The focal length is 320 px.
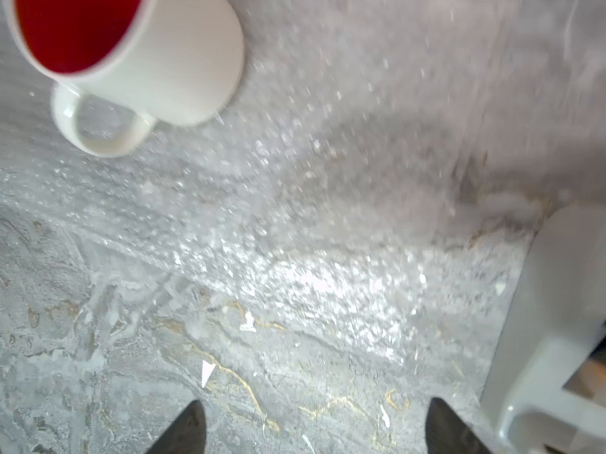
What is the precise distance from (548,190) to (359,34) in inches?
5.40

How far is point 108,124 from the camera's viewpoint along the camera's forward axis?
0.256 meters

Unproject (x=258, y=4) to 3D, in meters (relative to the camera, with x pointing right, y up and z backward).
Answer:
(-0.028, 0.136, -0.216)

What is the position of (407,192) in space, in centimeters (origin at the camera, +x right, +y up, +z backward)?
(6.3, 1.9, -18.8)

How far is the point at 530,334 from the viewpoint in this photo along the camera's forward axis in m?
0.150

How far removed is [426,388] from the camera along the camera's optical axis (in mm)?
185

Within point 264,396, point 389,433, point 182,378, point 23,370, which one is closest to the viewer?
point 389,433

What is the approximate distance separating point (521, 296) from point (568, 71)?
0.373 ft

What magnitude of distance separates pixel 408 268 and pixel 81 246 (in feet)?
0.831

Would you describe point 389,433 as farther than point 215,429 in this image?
No

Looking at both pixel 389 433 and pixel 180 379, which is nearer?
pixel 389 433

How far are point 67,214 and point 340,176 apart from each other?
0.741 feet

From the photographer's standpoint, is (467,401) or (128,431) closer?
(467,401)

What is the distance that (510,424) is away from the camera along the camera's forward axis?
0.153m

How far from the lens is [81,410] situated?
0.268 meters

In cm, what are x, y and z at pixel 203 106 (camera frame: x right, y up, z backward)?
(-6.2, 7.0, -20.5)

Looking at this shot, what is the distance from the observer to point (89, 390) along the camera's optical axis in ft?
0.869

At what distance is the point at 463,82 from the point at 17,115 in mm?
349

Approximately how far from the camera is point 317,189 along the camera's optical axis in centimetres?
20.5

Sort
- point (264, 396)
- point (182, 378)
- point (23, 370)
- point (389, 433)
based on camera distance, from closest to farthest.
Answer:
point (389, 433) → point (264, 396) → point (182, 378) → point (23, 370)

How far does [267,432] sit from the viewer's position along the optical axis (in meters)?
0.217

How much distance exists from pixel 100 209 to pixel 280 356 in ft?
0.579

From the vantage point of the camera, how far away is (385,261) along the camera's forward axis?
0.192 metres
